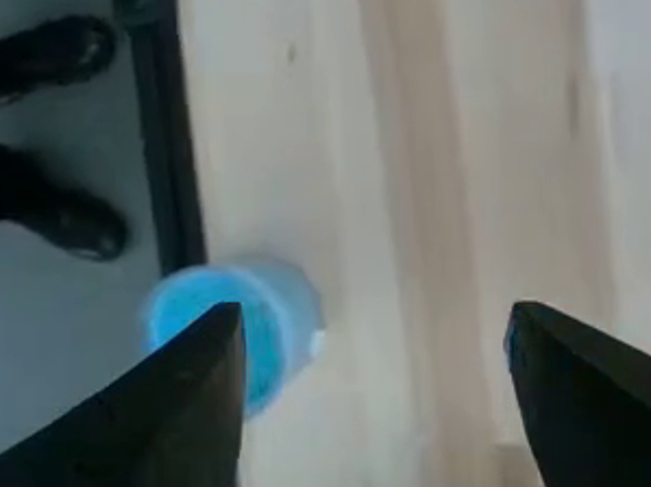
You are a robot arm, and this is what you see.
Prompt: Say whether the blue candle near (279,305) is located less than 10 centimeters from the camera that shot this.
Response: no

Prompt: Report the depth value at pixel (188,390). Measure in cm.
Response: about 7.6 centimeters

Prompt: I'd like to know how much farther pixel (14,294) is than pixel (338,220) from where the camera is. Measure in cm.
Response: about 91.7 centimeters

Prompt: Quick one: depth of pixel (392,301) in cm?
Response: about 24.7 centimeters

Prompt: What distance is pixel (168,75) from the camera at in cm?
Response: about 26.0 centimeters

Prompt: How far is pixel (580,77) from me, looking through this camera in cm?
Response: about 22.0 centimeters

Prompt: What's the depth of pixel (342,261) in this frame in cm?
Response: about 25.0 centimeters

